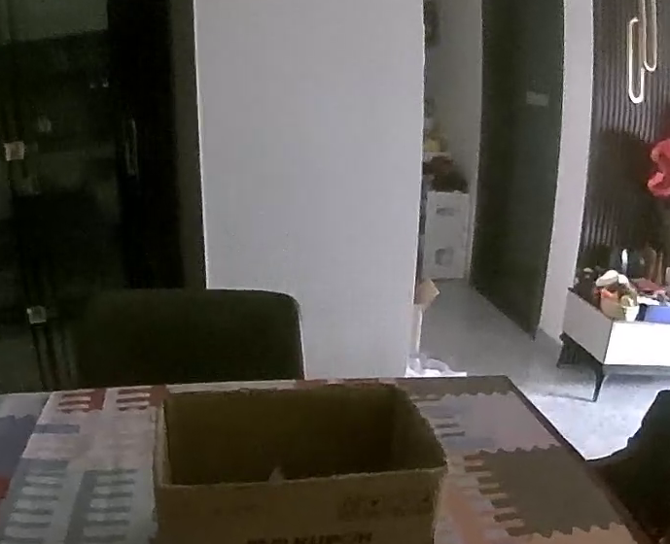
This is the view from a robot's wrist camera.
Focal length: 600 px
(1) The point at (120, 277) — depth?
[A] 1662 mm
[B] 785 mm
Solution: A
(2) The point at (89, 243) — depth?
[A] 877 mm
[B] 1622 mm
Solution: B
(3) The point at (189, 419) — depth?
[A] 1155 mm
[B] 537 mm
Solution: B
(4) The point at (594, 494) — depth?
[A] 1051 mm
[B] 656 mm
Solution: B
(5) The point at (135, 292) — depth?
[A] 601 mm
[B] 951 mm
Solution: B
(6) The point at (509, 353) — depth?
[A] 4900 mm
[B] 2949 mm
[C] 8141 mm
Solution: B
